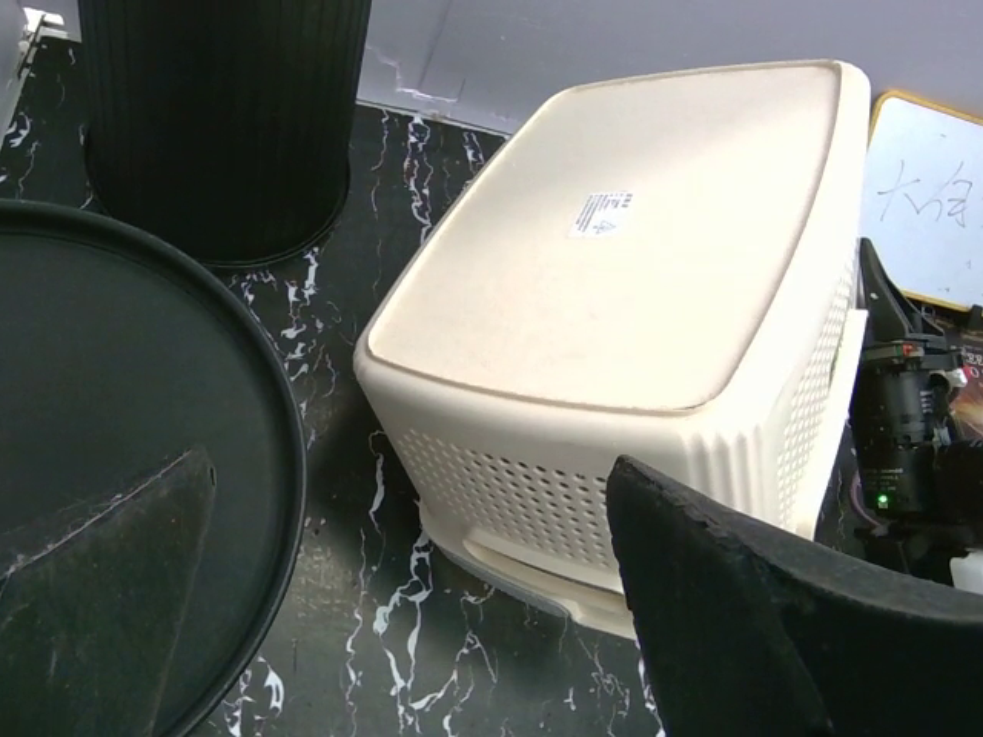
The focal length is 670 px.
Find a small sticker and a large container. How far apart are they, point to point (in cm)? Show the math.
Small sticker: at (601, 218), depth ≈ 39.2 cm
Large container: at (221, 77), depth ≈ 41.2 cm
Difference across the image ≈ 24.9 cm
Depth difference = 41.2 − 39.2 = 2.0 cm
Distance = √(difference across the image² + depth difference²) = √(24.9² + 2.0²) = 25.0 cm
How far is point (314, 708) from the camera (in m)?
0.459
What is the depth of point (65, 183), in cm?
57.2
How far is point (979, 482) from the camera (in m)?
0.457
